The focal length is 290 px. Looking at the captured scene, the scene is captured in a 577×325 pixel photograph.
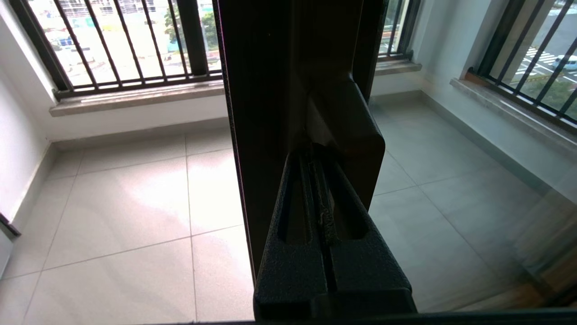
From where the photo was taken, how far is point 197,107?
6.017 ft

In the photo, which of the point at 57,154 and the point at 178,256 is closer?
the point at 178,256

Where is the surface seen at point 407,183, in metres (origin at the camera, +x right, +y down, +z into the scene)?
(0.646, 0.095, 1.567)

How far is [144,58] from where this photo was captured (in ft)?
5.927

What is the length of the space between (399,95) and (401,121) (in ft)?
1.037

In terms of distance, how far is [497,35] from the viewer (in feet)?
6.029

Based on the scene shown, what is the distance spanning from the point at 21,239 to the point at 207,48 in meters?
1.399

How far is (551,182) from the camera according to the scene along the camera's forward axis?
1.537 metres

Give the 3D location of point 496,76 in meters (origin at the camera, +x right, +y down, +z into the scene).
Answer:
(1.398, -0.598, 1.917)

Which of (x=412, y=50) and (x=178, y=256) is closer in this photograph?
(x=178, y=256)

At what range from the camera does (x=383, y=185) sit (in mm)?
1548

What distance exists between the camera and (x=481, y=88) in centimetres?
194.2

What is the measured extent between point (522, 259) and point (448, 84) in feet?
4.162

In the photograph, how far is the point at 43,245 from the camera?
4.218 ft

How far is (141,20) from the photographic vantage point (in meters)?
1.673

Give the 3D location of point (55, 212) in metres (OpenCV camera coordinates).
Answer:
(-1.148, 0.228, 1.418)

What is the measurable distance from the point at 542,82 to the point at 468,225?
1.006 meters

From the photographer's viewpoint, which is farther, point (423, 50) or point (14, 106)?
point (423, 50)

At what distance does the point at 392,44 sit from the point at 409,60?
0.565ft

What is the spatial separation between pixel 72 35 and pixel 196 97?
28.86 inches

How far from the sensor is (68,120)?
5.460 feet
